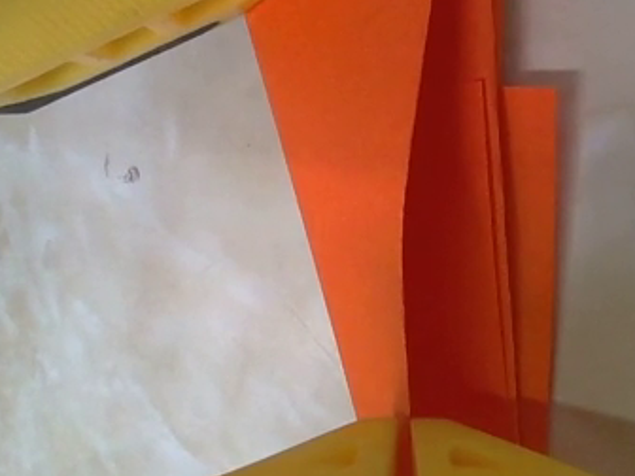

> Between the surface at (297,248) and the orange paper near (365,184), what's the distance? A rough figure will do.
28 millimetres
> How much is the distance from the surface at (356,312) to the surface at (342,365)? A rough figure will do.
9 millimetres
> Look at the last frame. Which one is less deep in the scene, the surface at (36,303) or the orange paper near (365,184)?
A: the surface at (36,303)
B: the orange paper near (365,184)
B
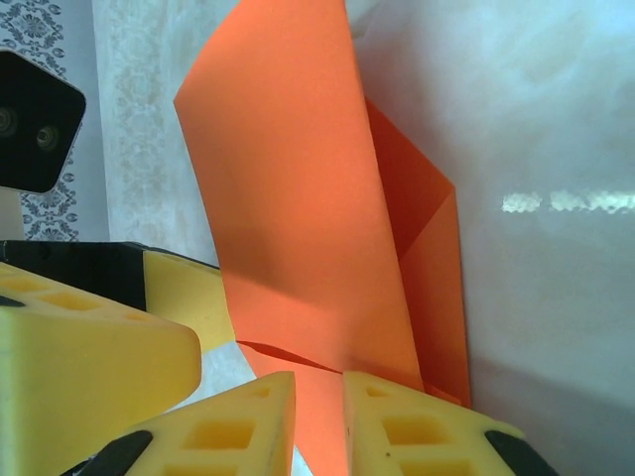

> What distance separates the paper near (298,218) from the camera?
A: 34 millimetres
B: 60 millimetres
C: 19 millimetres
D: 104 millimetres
D
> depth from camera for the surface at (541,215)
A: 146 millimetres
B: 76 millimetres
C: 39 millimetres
B
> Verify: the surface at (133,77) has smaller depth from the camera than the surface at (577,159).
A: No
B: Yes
A
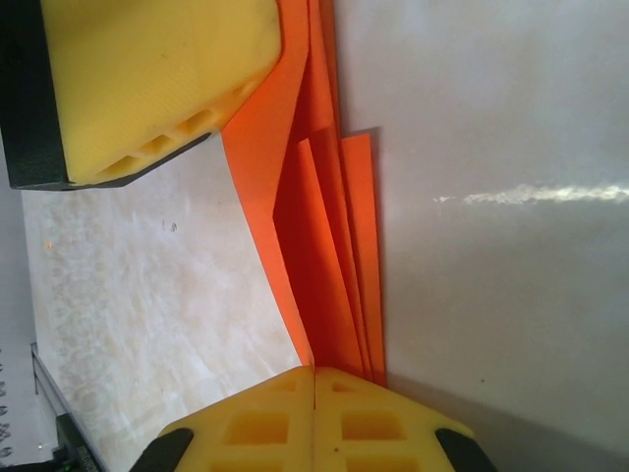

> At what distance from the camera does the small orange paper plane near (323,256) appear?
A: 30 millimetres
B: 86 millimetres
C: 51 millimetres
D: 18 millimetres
B
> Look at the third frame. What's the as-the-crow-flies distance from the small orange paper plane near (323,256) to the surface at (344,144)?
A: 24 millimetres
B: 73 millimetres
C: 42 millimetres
A
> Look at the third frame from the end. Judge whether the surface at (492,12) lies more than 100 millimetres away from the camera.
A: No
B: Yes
A
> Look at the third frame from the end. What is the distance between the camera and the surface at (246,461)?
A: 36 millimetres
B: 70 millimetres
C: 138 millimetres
C
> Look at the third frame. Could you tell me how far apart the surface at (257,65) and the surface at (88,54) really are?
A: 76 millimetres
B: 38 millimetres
B
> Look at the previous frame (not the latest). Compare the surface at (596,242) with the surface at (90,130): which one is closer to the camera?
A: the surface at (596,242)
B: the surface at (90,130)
A
